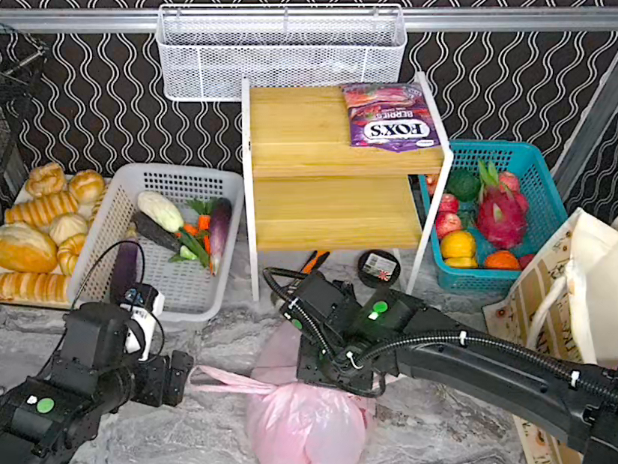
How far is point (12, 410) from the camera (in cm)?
52.8
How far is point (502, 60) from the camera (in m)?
1.039
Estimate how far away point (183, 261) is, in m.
1.091
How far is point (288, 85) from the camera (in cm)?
91.2
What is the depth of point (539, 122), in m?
1.138
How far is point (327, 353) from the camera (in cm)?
68.2
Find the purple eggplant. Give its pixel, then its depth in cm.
(220, 223), 107.7 cm
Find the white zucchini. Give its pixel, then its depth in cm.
(159, 208), 109.3 cm
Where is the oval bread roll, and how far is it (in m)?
(13, 246), 1.056 m
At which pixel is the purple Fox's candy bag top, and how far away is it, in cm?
(396, 118), 81.7 cm
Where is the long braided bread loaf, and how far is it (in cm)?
(29, 288), 103.2 cm
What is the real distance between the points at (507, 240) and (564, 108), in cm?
29.7
